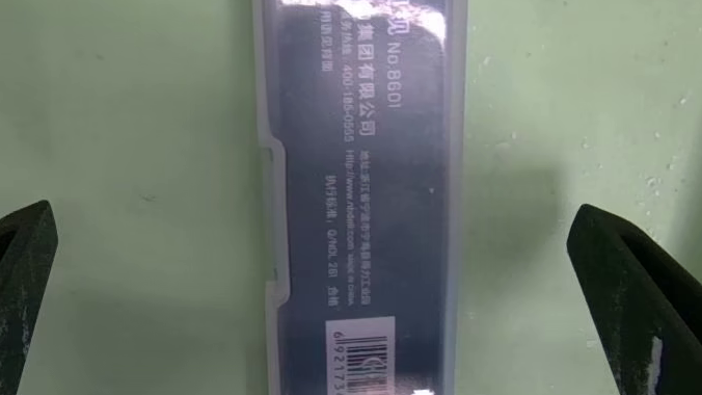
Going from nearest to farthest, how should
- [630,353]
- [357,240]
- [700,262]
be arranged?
[630,353] < [357,240] < [700,262]

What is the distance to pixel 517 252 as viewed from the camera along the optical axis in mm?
143

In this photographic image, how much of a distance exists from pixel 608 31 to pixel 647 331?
0.209 feet

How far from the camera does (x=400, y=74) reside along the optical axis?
0.393ft

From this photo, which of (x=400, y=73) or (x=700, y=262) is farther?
(x=700, y=262)

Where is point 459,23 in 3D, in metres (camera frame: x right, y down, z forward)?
(0.019, -0.031, 0.130)

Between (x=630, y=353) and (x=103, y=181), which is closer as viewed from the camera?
(x=630, y=353)

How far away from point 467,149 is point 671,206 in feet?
0.14

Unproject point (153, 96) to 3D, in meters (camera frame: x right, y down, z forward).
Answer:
(-0.038, -0.020, 0.128)

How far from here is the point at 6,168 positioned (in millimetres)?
126

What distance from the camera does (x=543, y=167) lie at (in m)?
0.14

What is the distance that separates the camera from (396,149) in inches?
4.78

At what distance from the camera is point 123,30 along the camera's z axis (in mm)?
125

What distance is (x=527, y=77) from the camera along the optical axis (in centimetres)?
13.7

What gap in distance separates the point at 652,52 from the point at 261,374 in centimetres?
10.0

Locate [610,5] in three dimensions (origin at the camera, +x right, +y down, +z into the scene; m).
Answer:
(0.047, -0.035, 0.137)

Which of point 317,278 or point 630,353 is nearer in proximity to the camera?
point 630,353

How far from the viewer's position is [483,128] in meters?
0.14

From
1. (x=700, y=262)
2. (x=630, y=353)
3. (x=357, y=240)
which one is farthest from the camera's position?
(x=700, y=262)

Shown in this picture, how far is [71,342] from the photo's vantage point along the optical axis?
13.4cm

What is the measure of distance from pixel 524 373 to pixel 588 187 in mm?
41

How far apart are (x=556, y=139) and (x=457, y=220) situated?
25mm
